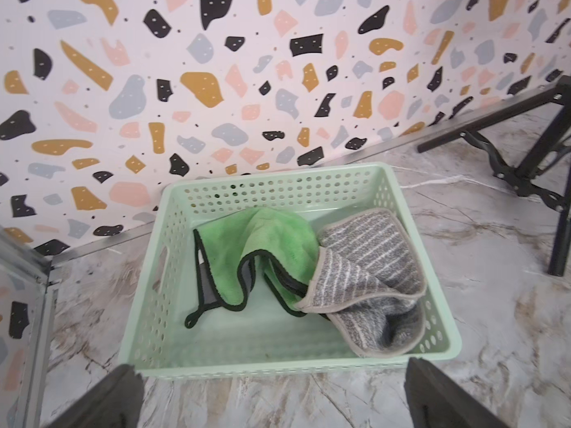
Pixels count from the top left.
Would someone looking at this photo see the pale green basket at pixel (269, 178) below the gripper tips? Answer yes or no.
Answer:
no
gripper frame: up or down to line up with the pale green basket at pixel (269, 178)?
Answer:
down
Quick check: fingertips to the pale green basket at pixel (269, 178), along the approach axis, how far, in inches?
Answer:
about 12.8 inches
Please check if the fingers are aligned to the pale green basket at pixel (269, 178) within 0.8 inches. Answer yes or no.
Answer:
no
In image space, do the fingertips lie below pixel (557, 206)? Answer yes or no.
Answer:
yes
